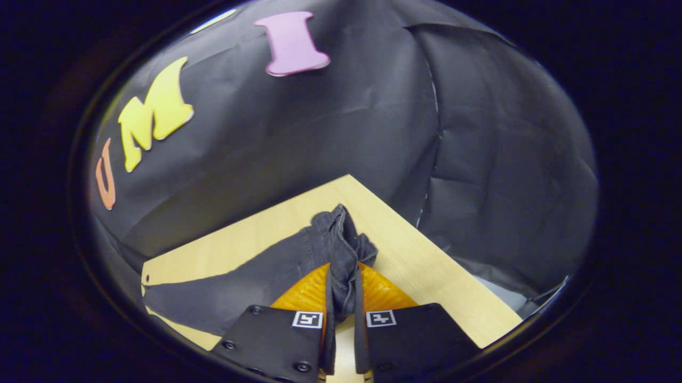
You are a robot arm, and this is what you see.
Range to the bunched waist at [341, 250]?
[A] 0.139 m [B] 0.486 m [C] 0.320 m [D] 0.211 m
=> A
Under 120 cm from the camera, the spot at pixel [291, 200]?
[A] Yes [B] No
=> A
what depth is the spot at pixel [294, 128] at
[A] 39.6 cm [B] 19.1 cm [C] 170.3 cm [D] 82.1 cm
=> A
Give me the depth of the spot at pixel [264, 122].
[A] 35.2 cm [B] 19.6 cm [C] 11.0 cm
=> A
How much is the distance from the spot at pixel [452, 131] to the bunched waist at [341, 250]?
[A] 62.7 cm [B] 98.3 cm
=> A
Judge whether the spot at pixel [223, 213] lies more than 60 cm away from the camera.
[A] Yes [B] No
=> B
